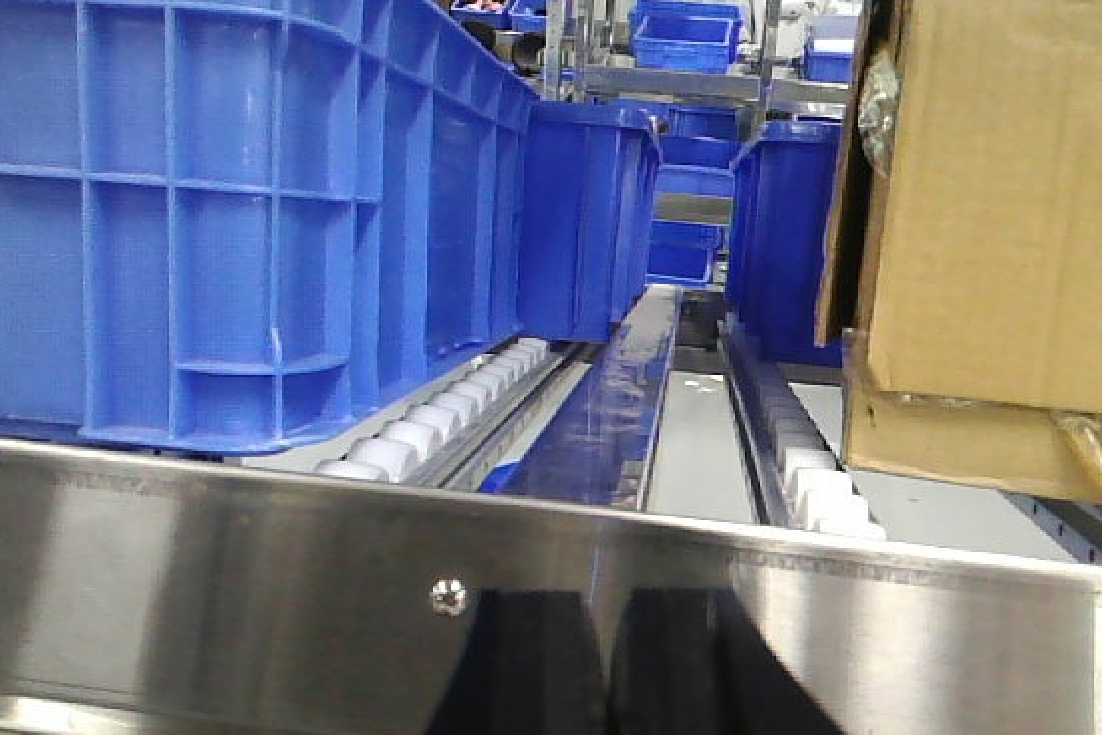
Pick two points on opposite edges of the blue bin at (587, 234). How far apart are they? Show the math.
True span ≈ 16.5 cm
Endpoints: (581, 338), (596, 106)
Span in the image = √((596 - 581)² + (338 - 106)²) = 232 px
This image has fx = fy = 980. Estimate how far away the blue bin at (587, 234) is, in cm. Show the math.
Distance from the camera = focal length · true span / span in the image = 980 · 16.5 / 232 = 69.7 cm
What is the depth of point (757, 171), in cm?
72.3
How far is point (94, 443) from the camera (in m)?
0.325
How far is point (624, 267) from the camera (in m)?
0.790
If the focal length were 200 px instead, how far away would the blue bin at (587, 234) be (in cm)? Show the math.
Distance from the camera = focal length · true span / span in the image = 200 · 16.5 / 232 = 14.2 cm
